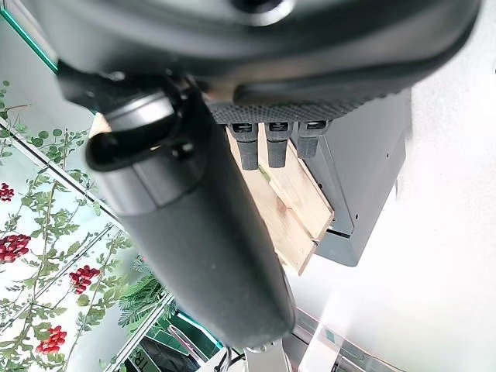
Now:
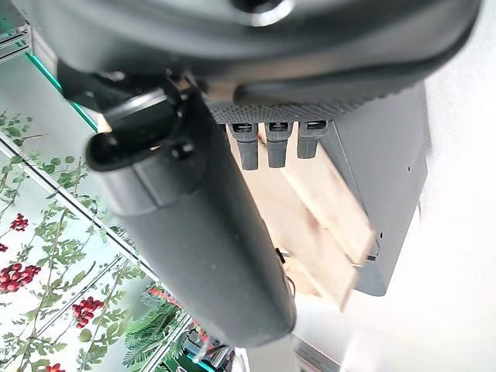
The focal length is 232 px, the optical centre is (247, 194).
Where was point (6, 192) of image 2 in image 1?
out of view
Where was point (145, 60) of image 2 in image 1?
on the gripper
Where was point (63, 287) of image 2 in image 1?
[59, 257]
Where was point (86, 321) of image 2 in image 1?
[84, 287]
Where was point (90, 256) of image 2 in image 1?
[83, 227]
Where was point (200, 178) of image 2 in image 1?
on the gripper
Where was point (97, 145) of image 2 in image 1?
on the gripper
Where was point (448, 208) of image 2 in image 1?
[422, 189]
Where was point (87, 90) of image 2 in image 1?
on the gripper
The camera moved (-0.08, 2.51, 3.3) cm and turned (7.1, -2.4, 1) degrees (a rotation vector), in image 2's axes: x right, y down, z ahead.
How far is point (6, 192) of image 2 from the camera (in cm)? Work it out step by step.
Match in image 1: out of view, so can't triangulate
Estimated depth ≈ 92.2 cm
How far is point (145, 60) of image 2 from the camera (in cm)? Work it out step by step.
Match in image 1: it moves with the camera, so can't triangulate
Estimated depth ≈ 4.8 cm
